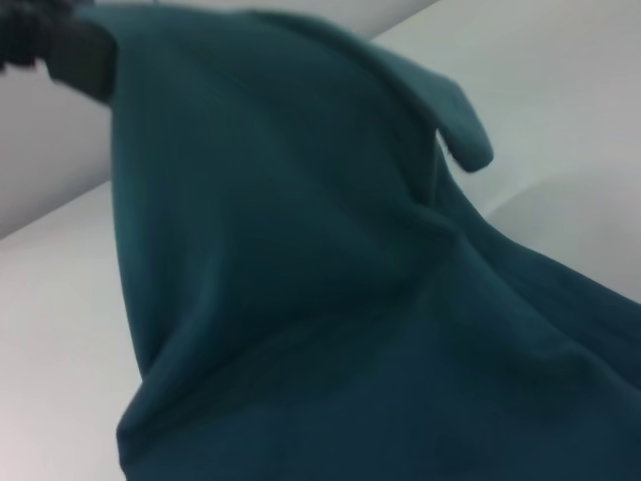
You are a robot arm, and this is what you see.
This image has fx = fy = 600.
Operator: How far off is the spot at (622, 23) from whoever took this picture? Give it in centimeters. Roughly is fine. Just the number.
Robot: 56
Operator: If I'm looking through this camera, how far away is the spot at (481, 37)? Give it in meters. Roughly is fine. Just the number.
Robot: 0.64
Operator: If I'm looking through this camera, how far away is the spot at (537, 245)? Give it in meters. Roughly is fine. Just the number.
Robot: 0.35
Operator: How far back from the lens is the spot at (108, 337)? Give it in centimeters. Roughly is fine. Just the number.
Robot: 42
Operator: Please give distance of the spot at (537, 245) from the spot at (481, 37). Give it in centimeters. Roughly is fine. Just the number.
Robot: 36
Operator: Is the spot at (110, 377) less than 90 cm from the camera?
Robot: yes
